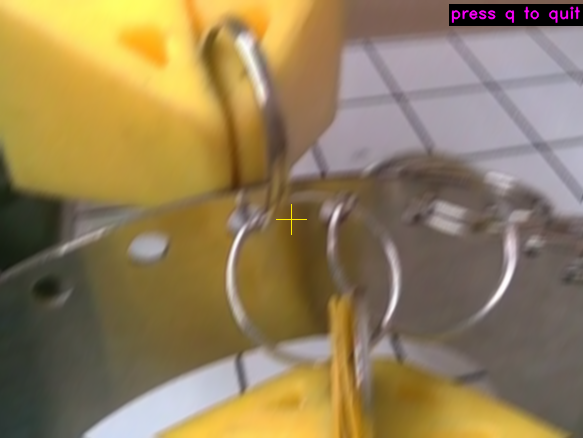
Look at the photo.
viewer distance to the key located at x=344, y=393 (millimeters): 73
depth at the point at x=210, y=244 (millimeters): 92
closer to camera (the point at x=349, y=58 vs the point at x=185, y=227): point at x=185, y=227
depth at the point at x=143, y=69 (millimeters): 72
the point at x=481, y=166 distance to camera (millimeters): 562
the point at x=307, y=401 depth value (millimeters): 83
